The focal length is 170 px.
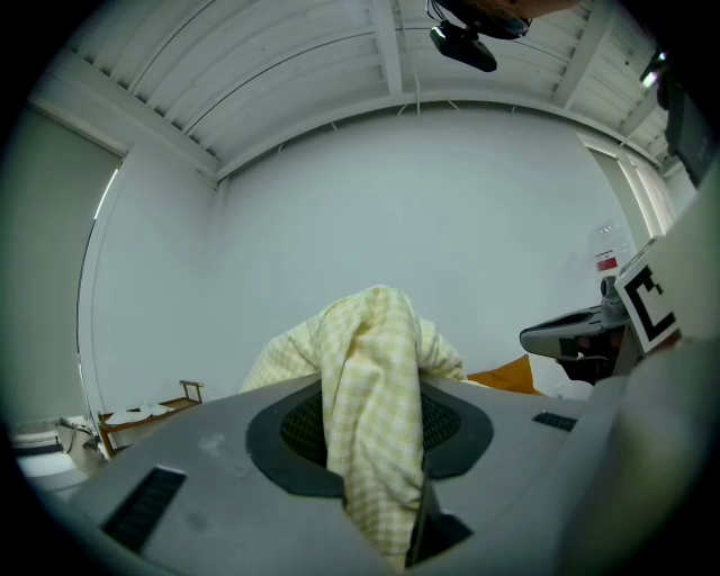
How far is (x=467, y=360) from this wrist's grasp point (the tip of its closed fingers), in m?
0.859

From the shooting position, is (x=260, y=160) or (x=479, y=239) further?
(x=260, y=160)

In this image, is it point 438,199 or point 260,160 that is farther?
point 260,160

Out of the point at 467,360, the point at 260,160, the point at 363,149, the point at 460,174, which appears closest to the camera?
the point at 467,360

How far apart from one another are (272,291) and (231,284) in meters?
0.415

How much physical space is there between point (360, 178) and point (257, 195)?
2.827 feet

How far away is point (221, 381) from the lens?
0.968 metres

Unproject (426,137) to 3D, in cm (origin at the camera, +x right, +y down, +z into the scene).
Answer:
(48.1, -110.1, 95.4)

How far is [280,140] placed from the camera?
3.484 ft

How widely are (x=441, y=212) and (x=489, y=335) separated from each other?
0.719m

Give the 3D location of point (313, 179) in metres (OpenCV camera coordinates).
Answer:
(-0.342, -0.779, 1.072)

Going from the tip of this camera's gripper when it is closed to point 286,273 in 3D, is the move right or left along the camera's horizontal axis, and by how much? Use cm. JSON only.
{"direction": "left", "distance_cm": 46.7}

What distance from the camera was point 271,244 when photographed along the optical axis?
104.9 cm

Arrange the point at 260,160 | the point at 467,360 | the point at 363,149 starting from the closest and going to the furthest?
the point at 467,360
the point at 363,149
the point at 260,160

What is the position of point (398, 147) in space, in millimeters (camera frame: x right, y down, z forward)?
(266, -992, 985)

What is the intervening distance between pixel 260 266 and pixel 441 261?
1.118 meters

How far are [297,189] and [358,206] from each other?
504 millimetres

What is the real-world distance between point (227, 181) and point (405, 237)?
5.797ft

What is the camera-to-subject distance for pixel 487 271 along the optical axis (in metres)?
0.775

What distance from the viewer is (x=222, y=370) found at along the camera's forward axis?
98.4 centimetres

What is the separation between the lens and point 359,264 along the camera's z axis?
0.915 m

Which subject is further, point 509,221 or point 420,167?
point 420,167

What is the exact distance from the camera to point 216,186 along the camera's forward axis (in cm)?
121.2

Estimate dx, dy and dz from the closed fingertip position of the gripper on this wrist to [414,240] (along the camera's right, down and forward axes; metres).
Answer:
(0.282, -0.314, 0.771)

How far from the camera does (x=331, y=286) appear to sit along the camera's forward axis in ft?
3.038

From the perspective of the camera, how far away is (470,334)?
2.441 ft

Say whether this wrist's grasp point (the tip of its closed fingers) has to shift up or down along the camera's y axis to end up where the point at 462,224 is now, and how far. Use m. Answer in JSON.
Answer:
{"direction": "up", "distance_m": 0.411}
